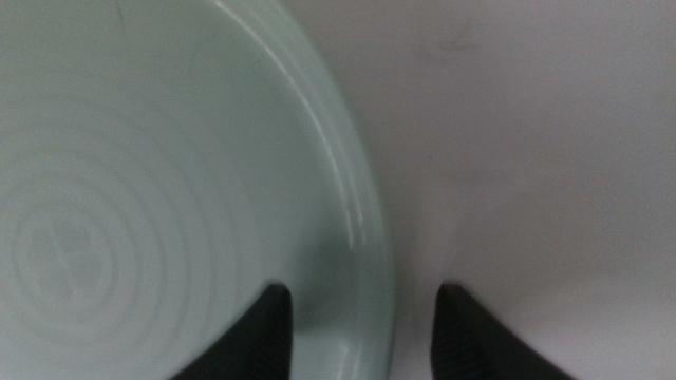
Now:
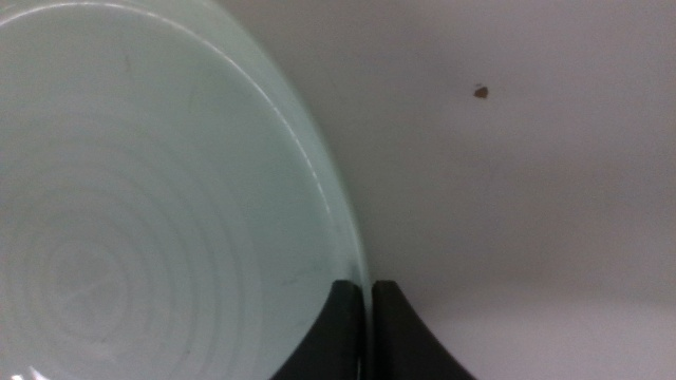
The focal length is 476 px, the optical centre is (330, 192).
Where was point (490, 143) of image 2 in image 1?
out of view
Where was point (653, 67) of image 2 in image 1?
out of view
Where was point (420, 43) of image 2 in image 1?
out of view
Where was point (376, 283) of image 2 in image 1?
on the gripper
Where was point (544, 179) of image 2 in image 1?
out of view
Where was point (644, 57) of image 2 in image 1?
out of view
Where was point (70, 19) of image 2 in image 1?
out of view
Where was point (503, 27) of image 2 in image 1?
out of view
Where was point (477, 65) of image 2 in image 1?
out of view
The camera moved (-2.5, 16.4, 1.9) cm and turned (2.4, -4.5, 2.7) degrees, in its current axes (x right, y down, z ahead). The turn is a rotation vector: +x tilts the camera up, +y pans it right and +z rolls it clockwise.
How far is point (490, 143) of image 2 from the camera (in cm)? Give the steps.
In image 1: out of view, so can't triangulate
Estimated depth ≈ 11.6 cm
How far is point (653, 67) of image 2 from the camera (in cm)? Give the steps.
In image 1: out of view, so can't triangulate
Estimated depth ≈ 10.6 cm
